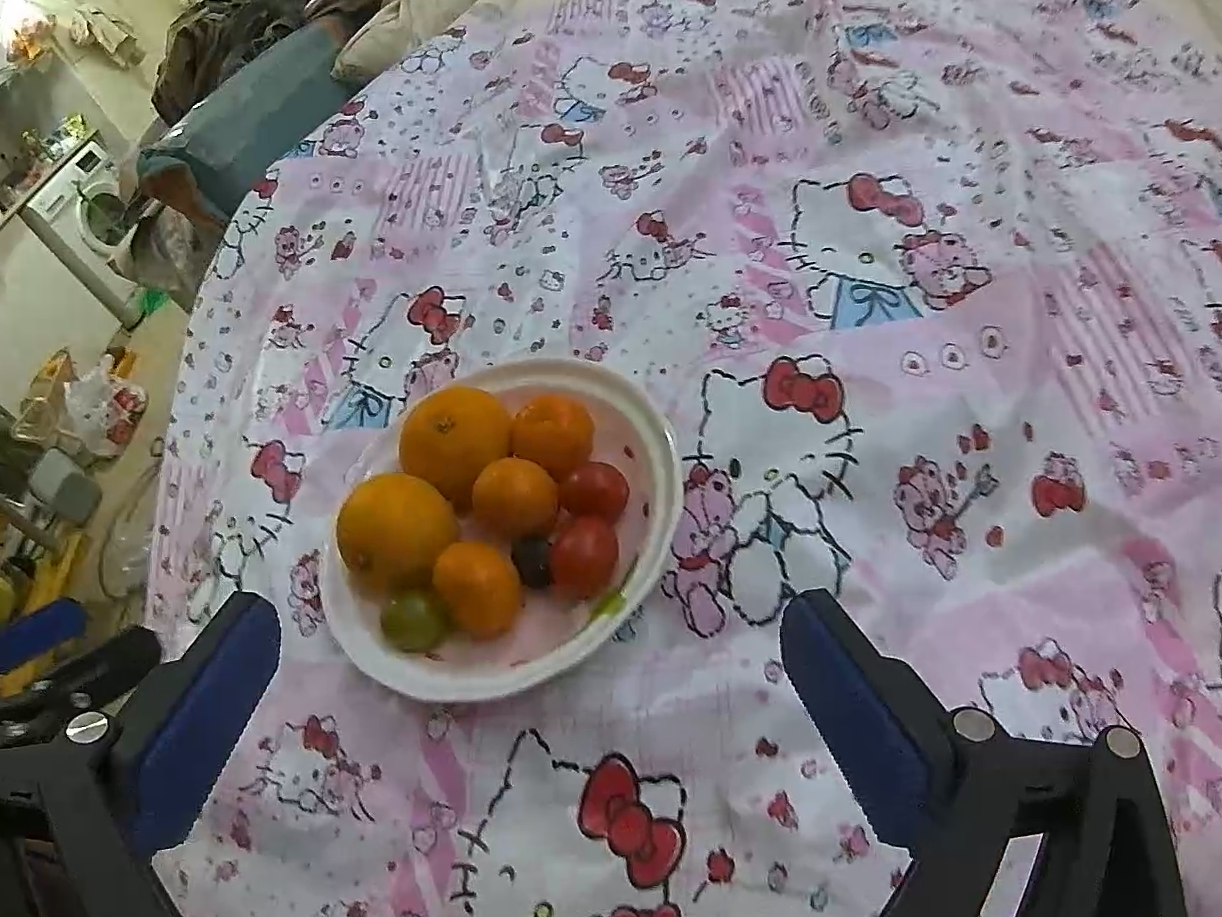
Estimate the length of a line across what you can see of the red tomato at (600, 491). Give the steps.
True size ≈ 3.2 cm
Edges: (562, 483), (628, 497)
Apparent size = √((628 − 562)² + (497 − 483)²) = 67 px
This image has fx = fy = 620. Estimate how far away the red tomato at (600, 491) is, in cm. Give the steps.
Depth = focal length × true size ÷ apparent size = 620 × 3.2 ÷ 67 = 29.6 cm
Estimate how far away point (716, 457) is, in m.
0.284
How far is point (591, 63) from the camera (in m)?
0.572
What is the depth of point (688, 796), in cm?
19.9
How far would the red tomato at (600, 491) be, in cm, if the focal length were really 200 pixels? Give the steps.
Depth = focal length × true size ÷ apparent size = 200 × 3.2 ÷ 67 = 9.6 cm
